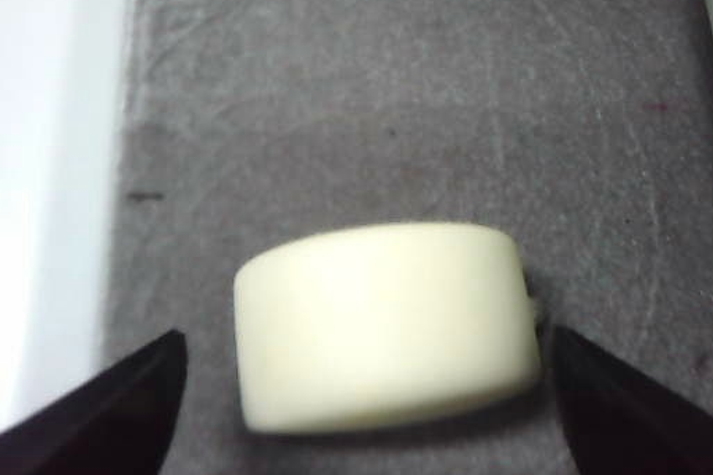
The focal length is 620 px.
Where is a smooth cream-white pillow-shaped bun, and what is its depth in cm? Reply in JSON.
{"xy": [381, 325], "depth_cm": 10.7}
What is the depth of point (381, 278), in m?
0.11
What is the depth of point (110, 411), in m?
0.09
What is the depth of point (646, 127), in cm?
16.3
